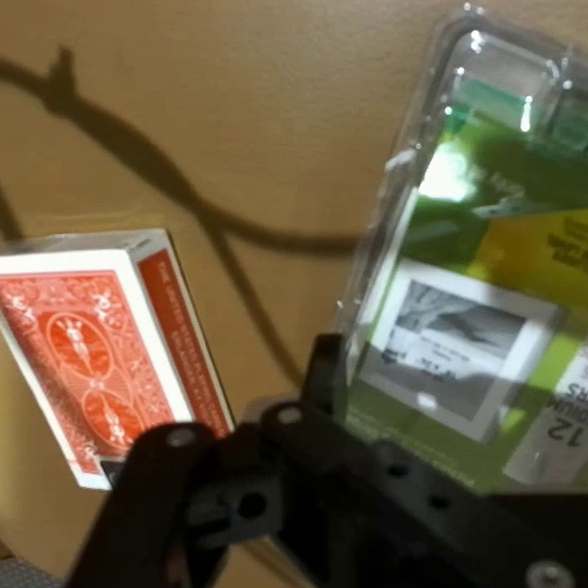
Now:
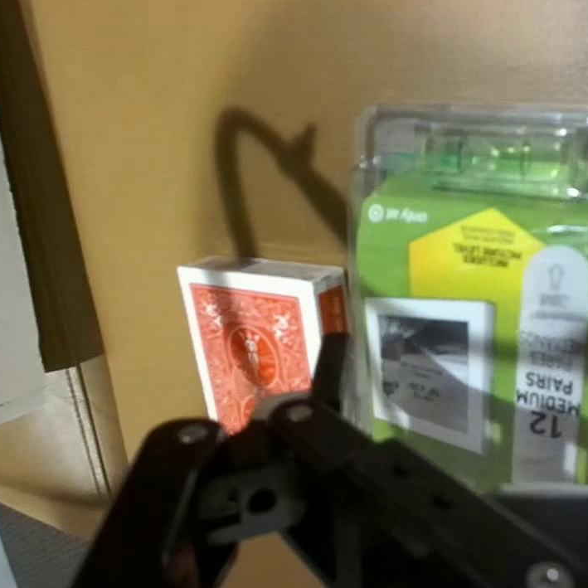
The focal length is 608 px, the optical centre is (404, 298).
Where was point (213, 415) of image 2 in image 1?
[44, 413]
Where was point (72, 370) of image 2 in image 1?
out of view
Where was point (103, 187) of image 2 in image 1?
out of view
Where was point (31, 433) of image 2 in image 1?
out of view
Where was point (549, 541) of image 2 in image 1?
on the gripper
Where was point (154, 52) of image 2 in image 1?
out of view
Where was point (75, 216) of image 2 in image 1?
out of view
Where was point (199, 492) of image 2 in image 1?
on the gripper
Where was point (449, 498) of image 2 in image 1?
on the gripper
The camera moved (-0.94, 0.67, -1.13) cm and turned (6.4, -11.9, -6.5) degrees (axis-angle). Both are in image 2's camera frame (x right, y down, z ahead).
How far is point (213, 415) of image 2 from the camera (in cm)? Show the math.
Same point in image 1: (44, 413)
Lens distortion: small
With the camera's turn undone = (44, 413) rotated by (-6.4, 11.9, 6.5) degrees = (179, 438)
Shift in x = 179 - 213 = -34 px
Pixels from centre = 179 - 404 = -225 px
Depth = (focal length × move right - pixels from centre × move ahead) / shift = (608 × (-0.94) - (-225) × (-1.13)) / (-34) = (-571.52 - 254.25) / (-34) = -825.77 / (-34) = 24.3 cm
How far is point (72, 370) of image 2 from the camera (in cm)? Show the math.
Same point in image 1: out of view, so can't triangulate
Estimated depth ≈ 41.6 cm
